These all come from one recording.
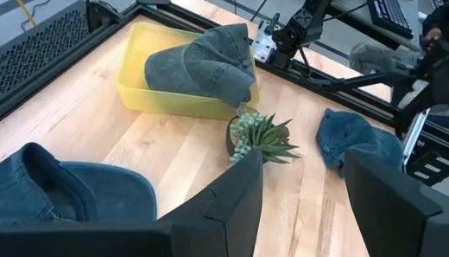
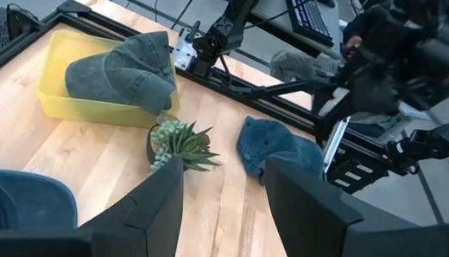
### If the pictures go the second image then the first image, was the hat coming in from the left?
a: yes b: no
a

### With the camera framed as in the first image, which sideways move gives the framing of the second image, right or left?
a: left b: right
b

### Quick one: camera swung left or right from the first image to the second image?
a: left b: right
b

